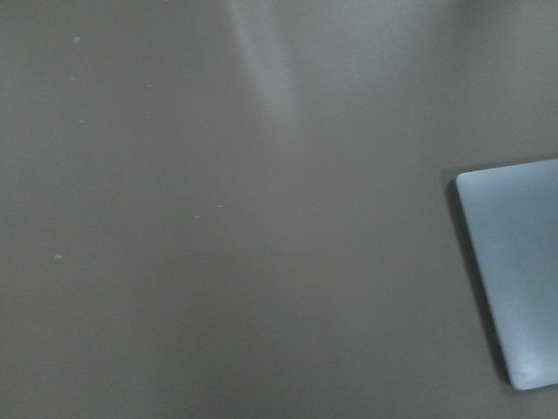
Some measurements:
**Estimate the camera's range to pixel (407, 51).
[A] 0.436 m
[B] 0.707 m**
[A] 0.436 m

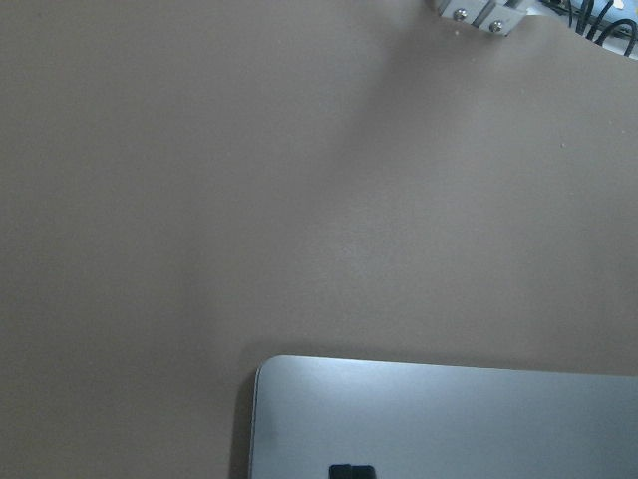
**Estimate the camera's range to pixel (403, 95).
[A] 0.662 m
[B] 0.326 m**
[B] 0.326 m

